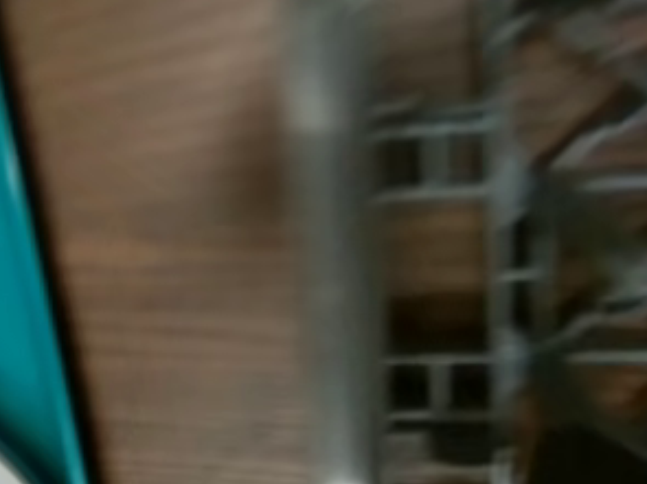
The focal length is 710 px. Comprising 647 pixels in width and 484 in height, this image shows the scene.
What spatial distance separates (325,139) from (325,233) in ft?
0.056

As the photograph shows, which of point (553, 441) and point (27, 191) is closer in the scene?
point (553, 441)

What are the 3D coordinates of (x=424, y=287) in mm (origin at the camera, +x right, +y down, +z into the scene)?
(31, 14, 238)

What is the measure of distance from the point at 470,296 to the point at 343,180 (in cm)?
11.8

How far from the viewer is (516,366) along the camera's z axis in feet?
0.754

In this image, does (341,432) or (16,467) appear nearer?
(341,432)

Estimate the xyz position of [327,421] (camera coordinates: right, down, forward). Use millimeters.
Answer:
(0, 35, 143)

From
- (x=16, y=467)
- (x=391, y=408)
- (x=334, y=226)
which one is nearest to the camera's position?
(x=334, y=226)

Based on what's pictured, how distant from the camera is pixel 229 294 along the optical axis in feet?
0.805

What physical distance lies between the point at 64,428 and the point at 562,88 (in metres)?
0.197

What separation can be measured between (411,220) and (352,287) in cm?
10.1

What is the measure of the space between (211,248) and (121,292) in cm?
3.7

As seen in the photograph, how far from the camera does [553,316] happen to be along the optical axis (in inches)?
8.92

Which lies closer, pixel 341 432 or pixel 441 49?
pixel 341 432

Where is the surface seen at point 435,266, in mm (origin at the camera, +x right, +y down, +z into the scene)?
(34, 7, 236)

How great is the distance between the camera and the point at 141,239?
0.792 ft

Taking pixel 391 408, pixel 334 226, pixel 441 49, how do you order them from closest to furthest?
pixel 334 226
pixel 441 49
pixel 391 408

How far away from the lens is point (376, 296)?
239 mm

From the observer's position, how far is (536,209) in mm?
216

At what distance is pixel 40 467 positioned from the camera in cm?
26.5

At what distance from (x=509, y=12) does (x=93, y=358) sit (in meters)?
0.180

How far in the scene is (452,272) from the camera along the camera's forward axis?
0.774 feet

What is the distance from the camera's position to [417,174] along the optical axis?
21.5 centimetres
